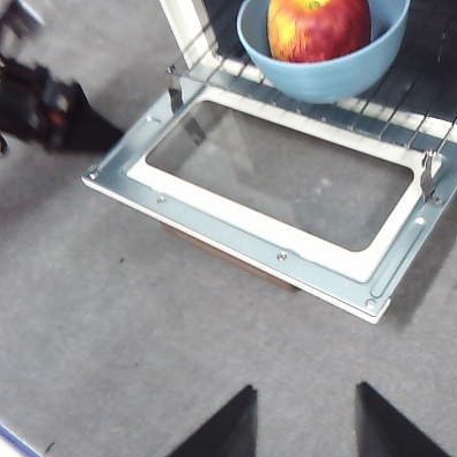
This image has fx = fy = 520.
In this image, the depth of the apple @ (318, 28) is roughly 350 millimeters.
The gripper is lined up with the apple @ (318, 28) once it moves 9 millimeters to the right and 100 millimeters up.
